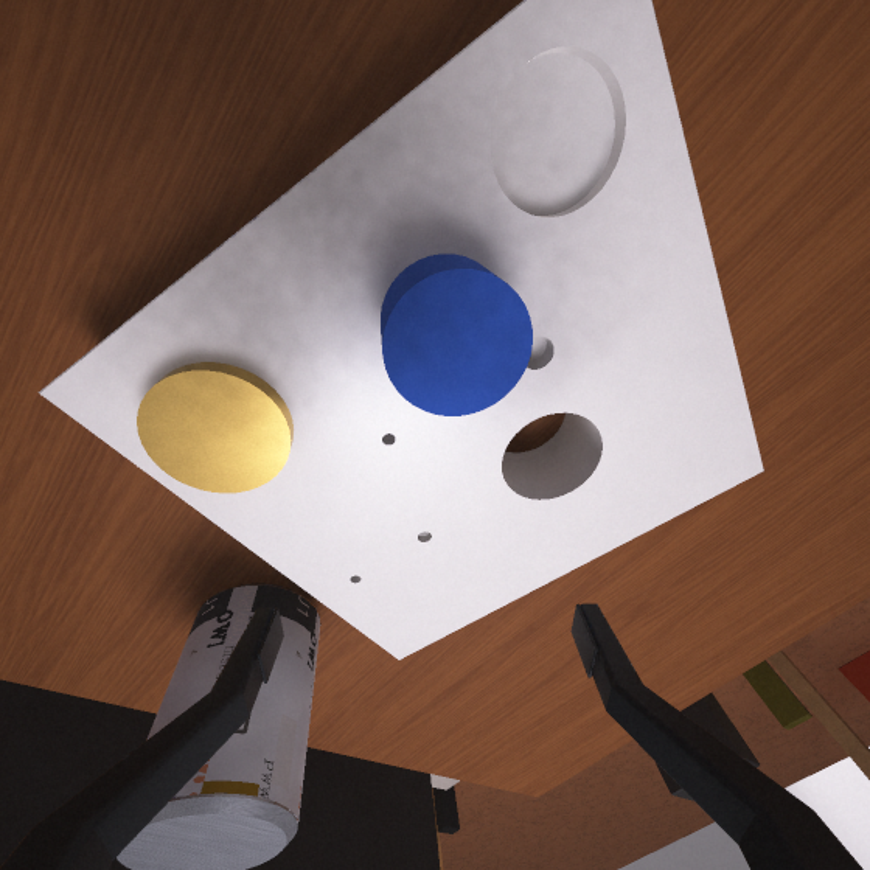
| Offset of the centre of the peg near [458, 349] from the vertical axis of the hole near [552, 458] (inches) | 3 inches |
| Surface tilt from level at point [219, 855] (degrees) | 0° |
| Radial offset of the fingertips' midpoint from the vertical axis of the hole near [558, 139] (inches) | 5 inches |
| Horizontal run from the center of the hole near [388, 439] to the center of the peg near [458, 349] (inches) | 2 inches |
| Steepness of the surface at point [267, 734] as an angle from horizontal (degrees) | 90° |
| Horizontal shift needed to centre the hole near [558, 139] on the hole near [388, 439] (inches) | 4 inches |
